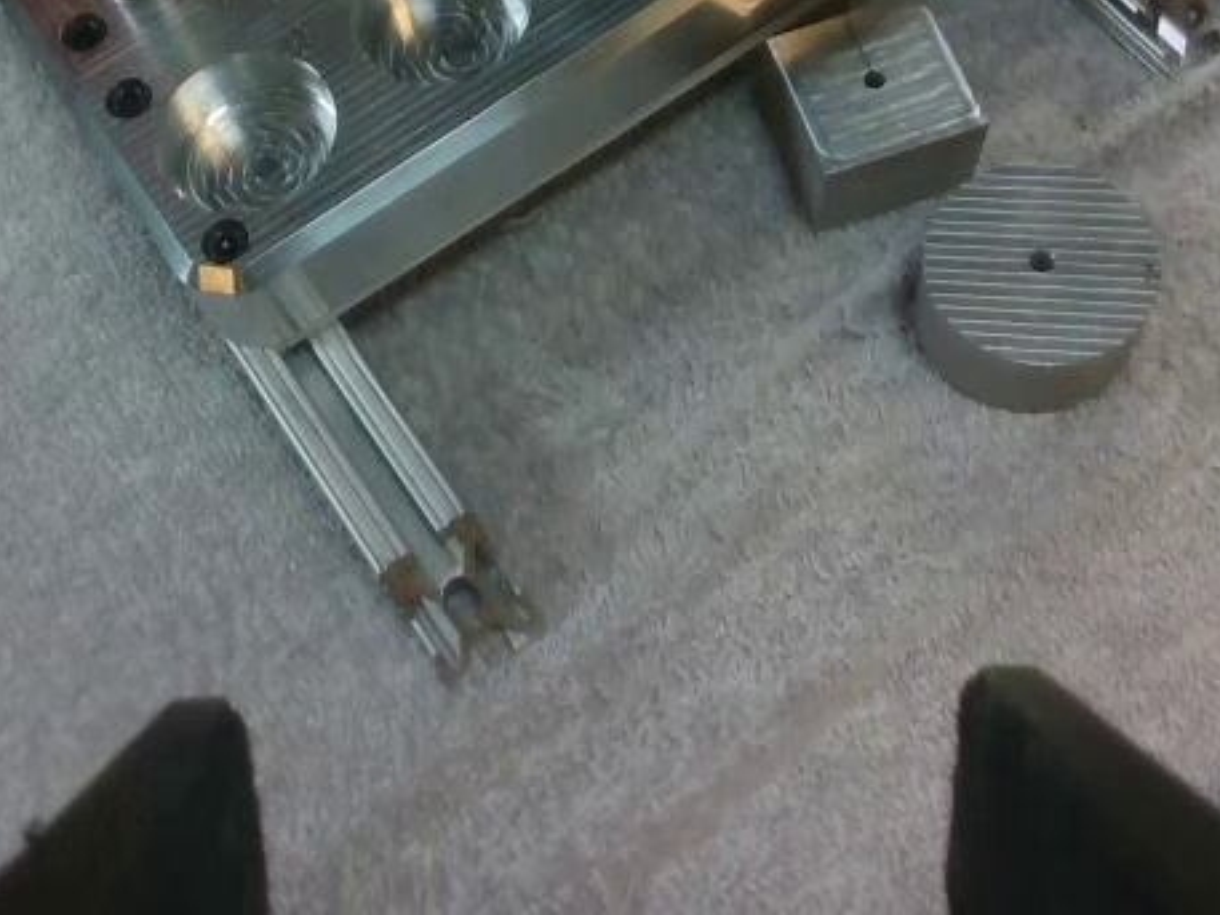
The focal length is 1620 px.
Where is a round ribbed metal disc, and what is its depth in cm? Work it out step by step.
Location: (1042, 273)
Endpoints: (1038, 169), (1038, 409)
Size in the image = 409 − 169 = 240 px
True size ≈ 5.3 cm
Distance from the camera = focal length × true size / size in the image = 1620 × 5.3 / 240 = 35.8 cm
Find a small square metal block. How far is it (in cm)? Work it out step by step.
Location: (868, 100)
Endpoints: (845, 16), (907, 203)
Size in the image = √((907 − 845)² + (203 − 16)²) = 197 px
True size ≈ 4.7 cm
Distance from the camera = focal length × true size / size in the image = 1620 × 4.7 / 197 = 38.6 cm
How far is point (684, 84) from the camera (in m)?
0.39
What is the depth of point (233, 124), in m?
0.36
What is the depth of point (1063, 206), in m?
0.36
